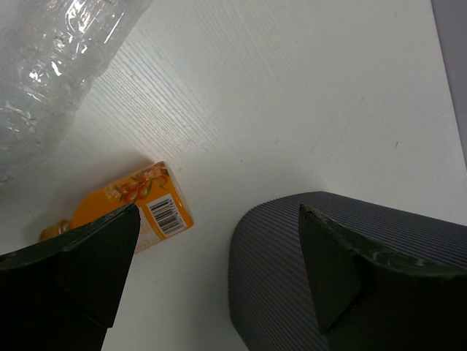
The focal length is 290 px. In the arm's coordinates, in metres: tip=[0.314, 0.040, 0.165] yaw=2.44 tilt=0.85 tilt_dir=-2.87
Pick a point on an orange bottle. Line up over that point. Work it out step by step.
Orange bottle: pixel (151, 188)
Spot straight below the gripper: (160, 180)
Error right in the image ≈ -0.007 m
Error up in the image ≈ -0.006 m
Image right, in the arm's axes = (cos(yaw), sin(yaw)) = (cos(2.44), sin(2.44)) = (-0.764, 0.645)
Image up, in the arm's axes = (-sin(yaw), cos(yaw)) = (-0.645, -0.764)
Move = error right · image right + error up · image up = -0.007 · (-0.764, 0.645) + (-0.006) · (-0.645, -0.764) = (0.009, 0.000) m
Goal = tip + move = (0.314, 0.040) + (0.009, 0.000) = (0.323, 0.040) m
Distance to move = √(0.009² + 0.000²) = 0.009 m
Already lined up (within 0.02 m)? 0.009 < 0.02, so yes
